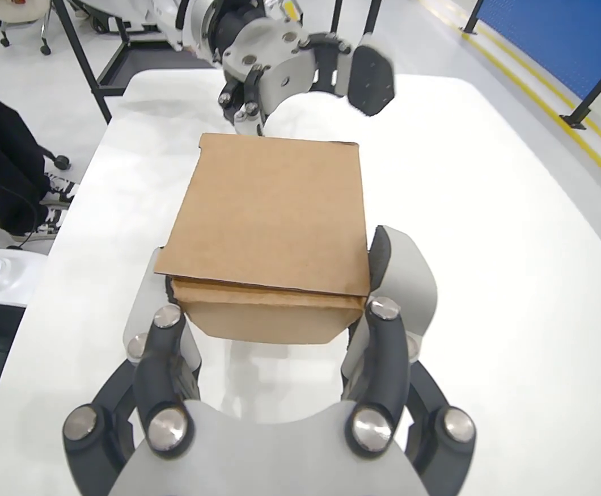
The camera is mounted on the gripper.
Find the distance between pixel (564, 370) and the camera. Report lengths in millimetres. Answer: 241 millimetres
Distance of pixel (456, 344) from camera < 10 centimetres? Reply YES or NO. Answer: NO
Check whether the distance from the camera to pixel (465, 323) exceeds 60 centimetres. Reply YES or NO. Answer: NO
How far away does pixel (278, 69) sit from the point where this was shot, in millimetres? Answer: 199 millimetres
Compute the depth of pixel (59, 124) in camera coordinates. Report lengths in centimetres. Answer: 109.2 centimetres
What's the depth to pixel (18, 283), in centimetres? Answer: 43.5 centimetres
